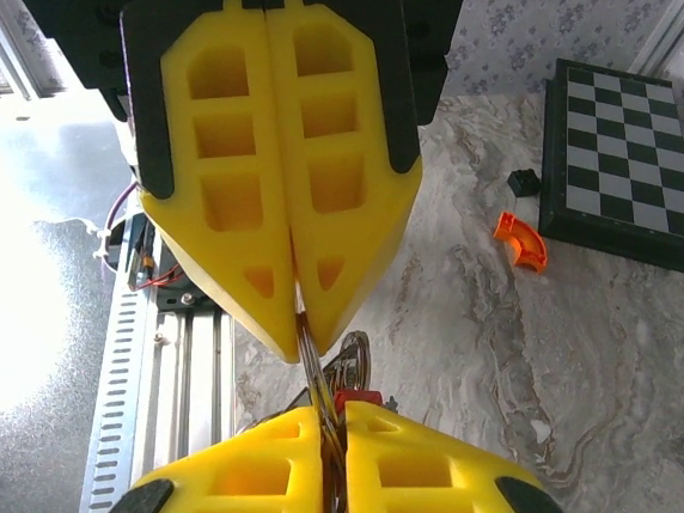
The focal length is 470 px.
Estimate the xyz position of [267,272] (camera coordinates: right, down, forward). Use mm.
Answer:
(-13, 3, 82)

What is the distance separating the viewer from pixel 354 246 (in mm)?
83

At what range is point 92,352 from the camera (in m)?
0.469

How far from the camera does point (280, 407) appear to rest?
1.476 ft

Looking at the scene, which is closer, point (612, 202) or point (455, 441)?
point (455, 441)

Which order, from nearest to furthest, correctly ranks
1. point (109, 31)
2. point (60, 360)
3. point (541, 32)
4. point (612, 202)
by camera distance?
1. point (109, 31)
2. point (60, 360)
3. point (612, 202)
4. point (541, 32)

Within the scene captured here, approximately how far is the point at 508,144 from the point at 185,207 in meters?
0.694

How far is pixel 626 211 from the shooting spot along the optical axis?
1.892ft

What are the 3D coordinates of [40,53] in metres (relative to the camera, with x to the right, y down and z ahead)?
(-0.439, -0.296, 0.657)

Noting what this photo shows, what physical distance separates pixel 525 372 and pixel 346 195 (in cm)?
45.9

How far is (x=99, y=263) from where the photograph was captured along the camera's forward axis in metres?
0.530

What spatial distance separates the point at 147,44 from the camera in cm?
8.2

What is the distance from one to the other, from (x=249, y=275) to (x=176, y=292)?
1.498ft

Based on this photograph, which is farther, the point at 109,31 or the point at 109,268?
the point at 109,268

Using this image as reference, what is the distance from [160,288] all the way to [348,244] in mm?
471

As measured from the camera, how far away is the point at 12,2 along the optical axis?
1.964 feet

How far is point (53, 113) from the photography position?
0.673 m
